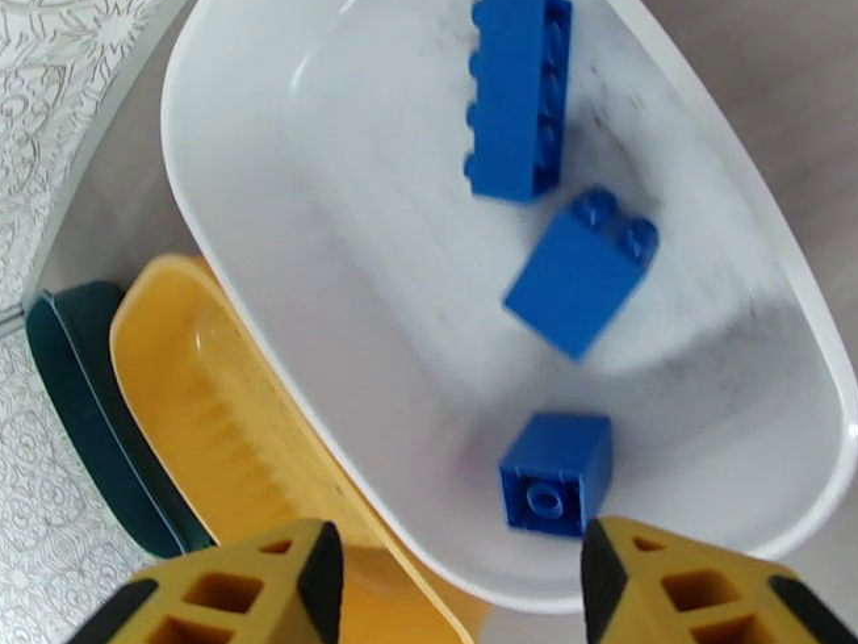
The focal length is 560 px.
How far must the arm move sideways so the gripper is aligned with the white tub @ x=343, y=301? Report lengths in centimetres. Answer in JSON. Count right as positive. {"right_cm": -5.2}
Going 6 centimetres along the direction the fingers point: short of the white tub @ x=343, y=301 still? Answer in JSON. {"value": true}
